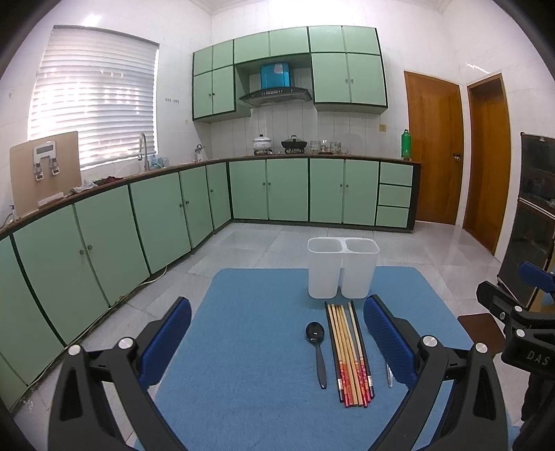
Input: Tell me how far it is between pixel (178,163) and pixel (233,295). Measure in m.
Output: 2.259 m
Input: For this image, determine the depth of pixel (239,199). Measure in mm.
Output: 2443 mm
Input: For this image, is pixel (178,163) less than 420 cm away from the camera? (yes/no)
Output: yes
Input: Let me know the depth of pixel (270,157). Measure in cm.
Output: 215.7 cm
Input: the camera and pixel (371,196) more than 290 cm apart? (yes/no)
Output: no
